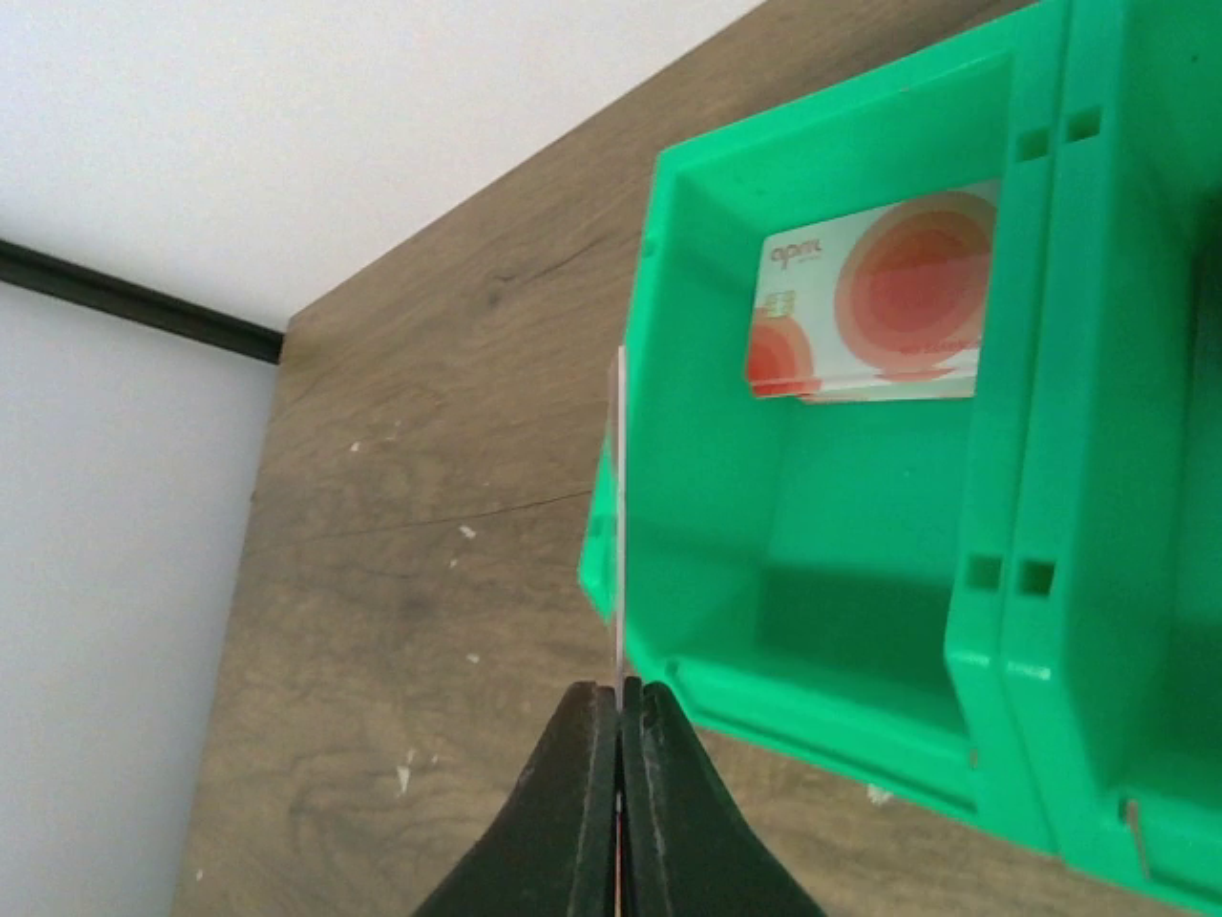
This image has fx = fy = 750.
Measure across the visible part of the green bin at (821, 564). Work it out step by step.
Physical size ≈ 18.1 cm
Opposite edges: (837, 771), (848, 83)
Size in pixels = √((848 - 837)² + (771 - 83)²) = 688 px
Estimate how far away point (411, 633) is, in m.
0.441
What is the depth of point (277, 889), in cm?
49.1
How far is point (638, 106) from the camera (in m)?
0.395
